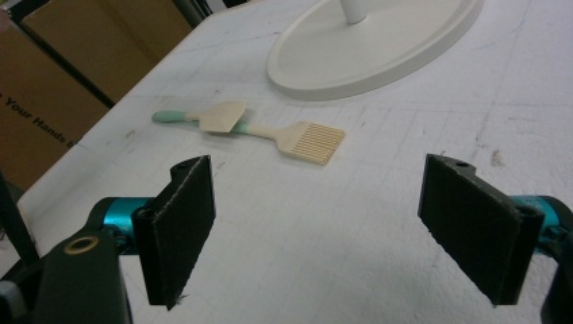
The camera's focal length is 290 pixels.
Measured in 3D, the distance from the brush at (304, 142) to the spatula at (204, 118) is 0.136 m.
Comparing the surface at (466, 155) with the brush at (304, 142), the object at greater depth is the brush at (304, 142).
Relative to the camera, the spatula at (204, 118) sits at a depth of 0.302 m.
Along the camera's viewing axis, the surface at (235, 105) is 0.282 m out.
The camera's distance to the surface at (472, 168) comes out to 0.085 m.
The surface at (131, 182) lies at roughly 0.323 m from the camera.
The actual distance between the surface at (291, 62) and the surface at (88, 35) is close to 1.907 m.
From where the picture was taken, the surface at (102, 74) is about 1.768 m away.
